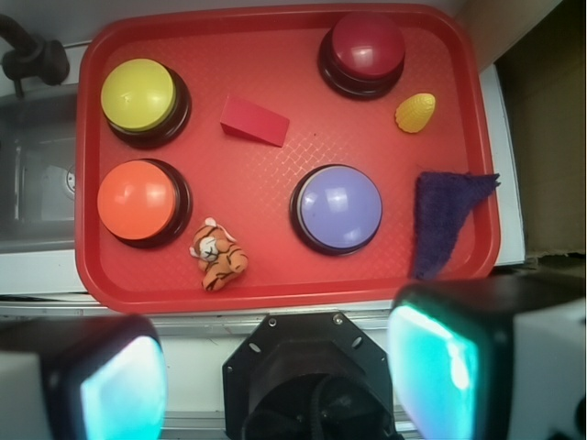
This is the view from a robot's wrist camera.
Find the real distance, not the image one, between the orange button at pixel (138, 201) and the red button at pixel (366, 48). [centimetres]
It's about 25 centimetres.
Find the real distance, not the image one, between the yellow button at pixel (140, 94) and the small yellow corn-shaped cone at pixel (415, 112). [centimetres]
It's about 25 centimetres.
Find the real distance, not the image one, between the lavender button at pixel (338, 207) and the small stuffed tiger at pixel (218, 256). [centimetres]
It's about 11 centimetres.
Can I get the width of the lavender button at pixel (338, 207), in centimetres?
That'd be about 8 centimetres.
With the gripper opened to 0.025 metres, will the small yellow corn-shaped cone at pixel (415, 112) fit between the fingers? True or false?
False
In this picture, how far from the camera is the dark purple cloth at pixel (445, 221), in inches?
It's 11 inches away.
